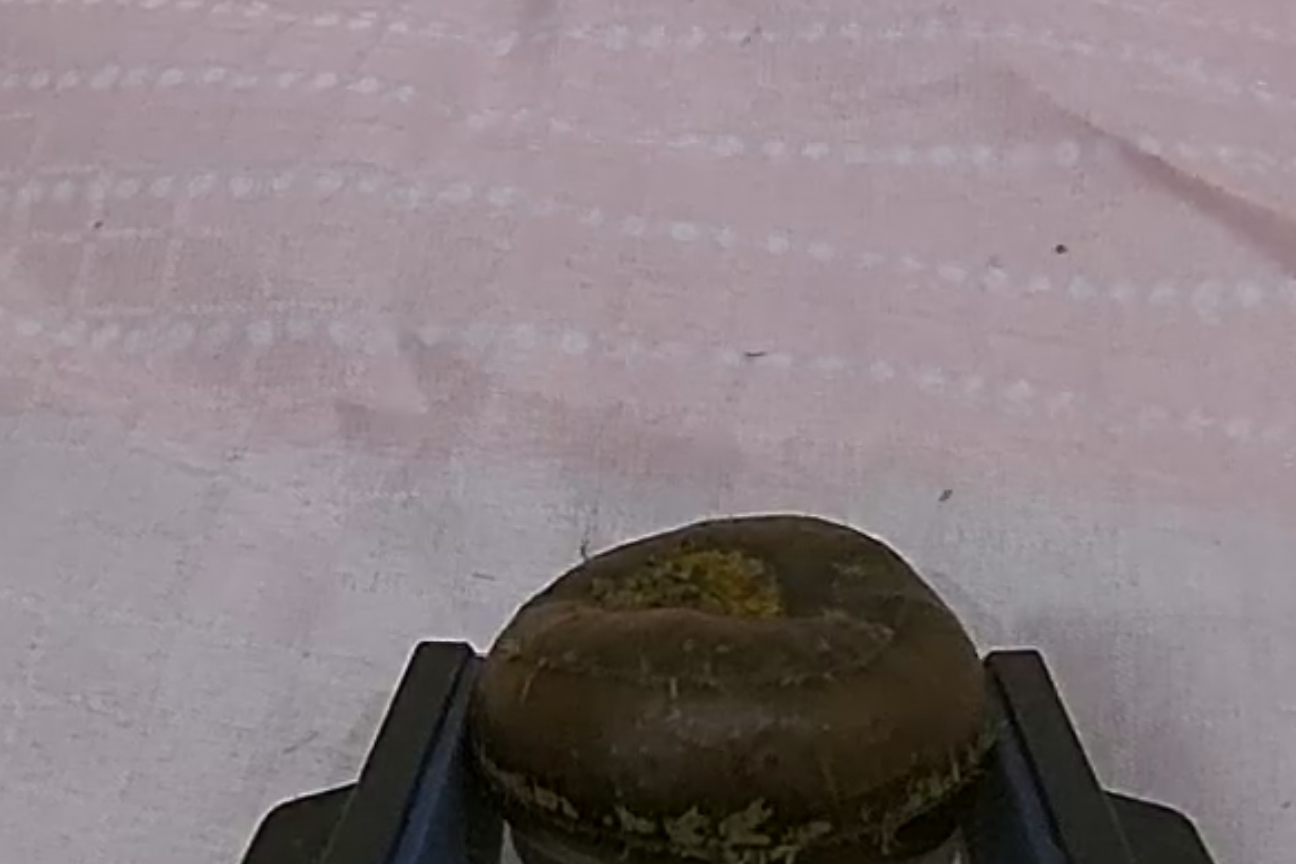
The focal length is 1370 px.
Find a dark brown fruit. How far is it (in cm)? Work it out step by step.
Pixel: (727, 709)
Edges: (472, 730), (983, 695)
Apparent span = sqrt((983 - 472)**2 + (730 - 695)**2) = 512 px
Real span ~ 4.0 cm
Distance = focal length * real span / apparent span = 1370 * 4.0 / 512 = 10.7 cm
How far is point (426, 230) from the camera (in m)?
0.164
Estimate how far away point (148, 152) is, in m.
0.172
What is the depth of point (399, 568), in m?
0.134
